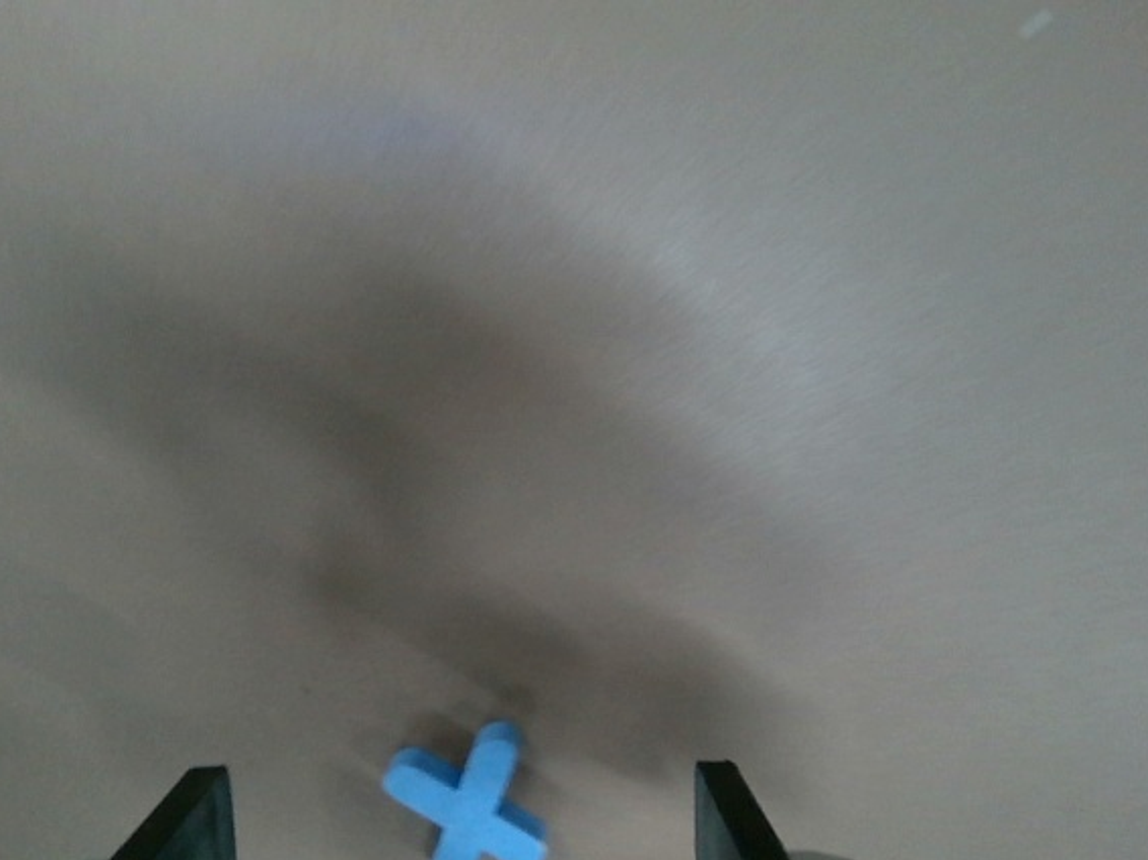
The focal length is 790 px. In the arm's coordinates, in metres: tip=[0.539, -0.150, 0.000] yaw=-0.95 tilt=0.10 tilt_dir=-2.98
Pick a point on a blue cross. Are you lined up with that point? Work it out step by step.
Blue cross: at (467, 814)
Going straight down, the gripper lands at: (467, 768)
Gap right in the picture ≈ 0.000 m
Gap up in the picture ≈ -0.011 m
Picture right, in the arm's axes = (cos(yaw), sin(yaw)) = (cos(-0.95), sin(-0.95)) = (0.582, -0.813)
Picture up, in the arm's axes = (-sin(yaw), cos(yaw)) = (0.813, 0.582)
Move = gap right * picture right + gap up * picture up = 0.000 * (0.582, -0.813) + (-0.011) * (0.813, 0.582) = (-0.009, -0.006) m
Target = tip + move = (0.539, -0.150) + (-0.009, -0.006) = (0.530, -0.156) m
Distance to move = sqrt((-0.009)^2 + (-0.006)^2) = 0.011 m
Lined up (within 0.02 m)? 0.011 < 0.02, so yes
